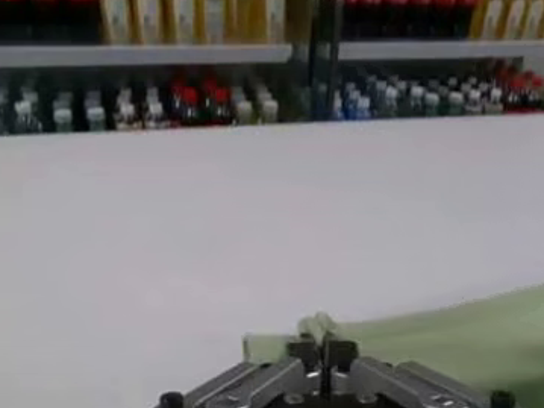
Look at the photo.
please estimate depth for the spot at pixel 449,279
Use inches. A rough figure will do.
14 inches.

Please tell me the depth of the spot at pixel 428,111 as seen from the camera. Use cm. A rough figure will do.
145 centimetres.

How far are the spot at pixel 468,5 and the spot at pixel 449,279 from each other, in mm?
1234 millimetres.

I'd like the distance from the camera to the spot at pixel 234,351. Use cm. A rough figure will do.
28 centimetres.

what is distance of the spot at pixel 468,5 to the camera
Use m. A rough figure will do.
1.35 metres.

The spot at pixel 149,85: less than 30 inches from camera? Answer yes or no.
No.

